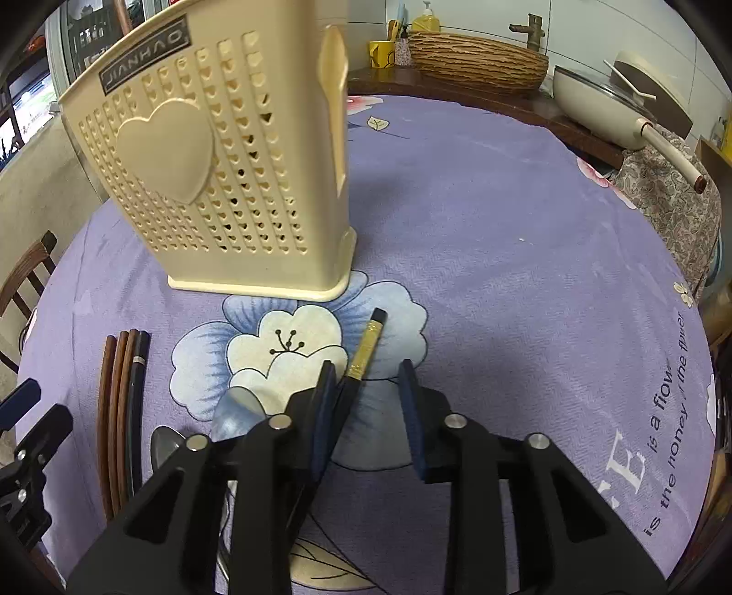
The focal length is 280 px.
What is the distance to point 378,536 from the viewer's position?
0.084 meters

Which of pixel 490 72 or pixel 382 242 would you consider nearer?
pixel 382 242

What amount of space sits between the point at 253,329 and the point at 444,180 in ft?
0.637

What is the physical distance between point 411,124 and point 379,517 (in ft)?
1.276

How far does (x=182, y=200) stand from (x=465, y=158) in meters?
0.257

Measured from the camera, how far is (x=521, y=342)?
0.428 ft

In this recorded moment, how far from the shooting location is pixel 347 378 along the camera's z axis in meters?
0.126

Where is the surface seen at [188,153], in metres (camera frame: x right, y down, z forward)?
(-0.069, -0.055, 0.083)

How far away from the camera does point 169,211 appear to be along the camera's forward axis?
0.368ft

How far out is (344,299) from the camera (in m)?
0.157

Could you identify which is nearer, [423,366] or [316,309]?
[423,366]

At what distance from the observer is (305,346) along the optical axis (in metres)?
0.140

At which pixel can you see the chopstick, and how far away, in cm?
(366, 348), 13.3 cm

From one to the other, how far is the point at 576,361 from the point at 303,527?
0.518 ft

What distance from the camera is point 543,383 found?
115 millimetres

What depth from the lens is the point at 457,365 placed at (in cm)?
12.8

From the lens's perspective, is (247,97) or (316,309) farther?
(316,309)

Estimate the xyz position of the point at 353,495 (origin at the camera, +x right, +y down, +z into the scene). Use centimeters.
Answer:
(-0.5, 8.4, 9.6)
